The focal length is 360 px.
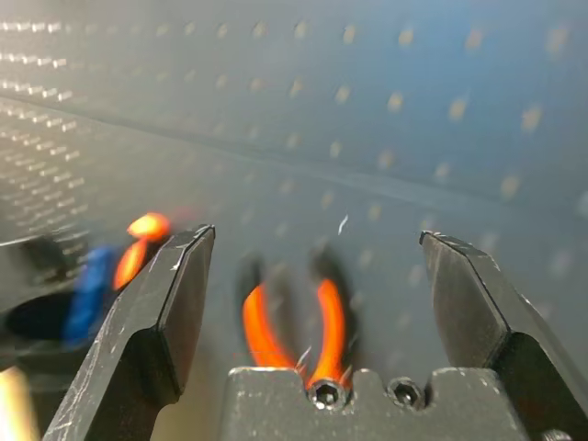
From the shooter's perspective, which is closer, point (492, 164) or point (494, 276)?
point (494, 276)

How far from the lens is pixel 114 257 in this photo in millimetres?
254

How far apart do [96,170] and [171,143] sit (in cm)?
10.9

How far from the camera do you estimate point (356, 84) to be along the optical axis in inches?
6.33

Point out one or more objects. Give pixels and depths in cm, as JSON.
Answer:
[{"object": "pliers", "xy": [333, 323], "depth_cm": 18.9}]

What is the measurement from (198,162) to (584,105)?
0.192 meters

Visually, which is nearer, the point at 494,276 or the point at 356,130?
the point at 494,276

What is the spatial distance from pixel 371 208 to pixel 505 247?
5.7 cm

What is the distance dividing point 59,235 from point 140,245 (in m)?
0.150

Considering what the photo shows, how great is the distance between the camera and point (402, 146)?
156 mm

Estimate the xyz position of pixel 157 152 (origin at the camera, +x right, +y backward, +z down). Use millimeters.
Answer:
(-91, -253, -49)

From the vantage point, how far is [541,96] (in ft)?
0.410

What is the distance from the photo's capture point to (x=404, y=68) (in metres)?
0.148

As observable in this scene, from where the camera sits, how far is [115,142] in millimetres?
281

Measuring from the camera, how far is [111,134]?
0.924 feet

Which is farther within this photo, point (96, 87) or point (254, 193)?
point (96, 87)

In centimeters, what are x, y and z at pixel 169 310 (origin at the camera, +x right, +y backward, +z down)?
(-2.6, -8.1, 2.0)

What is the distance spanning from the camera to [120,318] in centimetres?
7.8
